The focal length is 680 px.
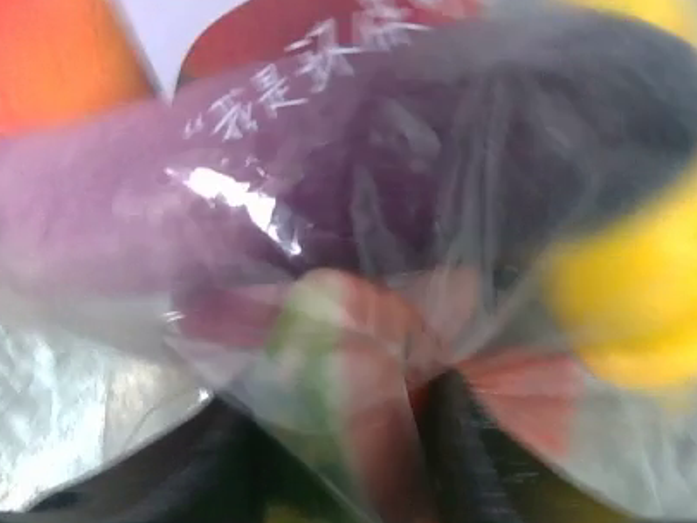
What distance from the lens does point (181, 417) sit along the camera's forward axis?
0.222 m

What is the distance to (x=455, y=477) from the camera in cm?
9.2

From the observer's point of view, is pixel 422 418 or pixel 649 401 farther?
pixel 649 401

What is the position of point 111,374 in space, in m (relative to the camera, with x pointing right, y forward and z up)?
(-0.077, 0.221, -0.037)

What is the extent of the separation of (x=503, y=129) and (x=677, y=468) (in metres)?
0.164

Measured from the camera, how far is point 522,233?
14.8 centimetres

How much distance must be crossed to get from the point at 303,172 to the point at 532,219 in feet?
0.169

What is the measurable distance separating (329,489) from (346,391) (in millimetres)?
19

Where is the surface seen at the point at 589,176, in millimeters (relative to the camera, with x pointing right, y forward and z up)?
(54, 150, 19)

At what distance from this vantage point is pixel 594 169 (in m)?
0.151

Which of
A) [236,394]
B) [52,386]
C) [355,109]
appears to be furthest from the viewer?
[52,386]

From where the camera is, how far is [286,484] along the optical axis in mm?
128

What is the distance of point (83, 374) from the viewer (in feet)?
0.724

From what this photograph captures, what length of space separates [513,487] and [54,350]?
0.180m

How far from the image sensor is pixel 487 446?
9.6 centimetres

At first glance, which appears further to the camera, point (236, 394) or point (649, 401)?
point (649, 401)

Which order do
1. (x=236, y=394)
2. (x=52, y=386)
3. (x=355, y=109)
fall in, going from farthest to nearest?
(x=52, y=386), (x=355, y=109), (x=236, y=394)

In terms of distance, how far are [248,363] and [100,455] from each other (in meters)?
0.121

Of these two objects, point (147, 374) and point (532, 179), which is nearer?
point (532, 179)

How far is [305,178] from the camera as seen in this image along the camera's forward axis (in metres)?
0.140

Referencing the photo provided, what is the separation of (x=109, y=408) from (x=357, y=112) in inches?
5.37

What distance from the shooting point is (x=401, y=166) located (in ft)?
0.463

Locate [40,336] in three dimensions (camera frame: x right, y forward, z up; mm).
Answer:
(-99, 220, -24)
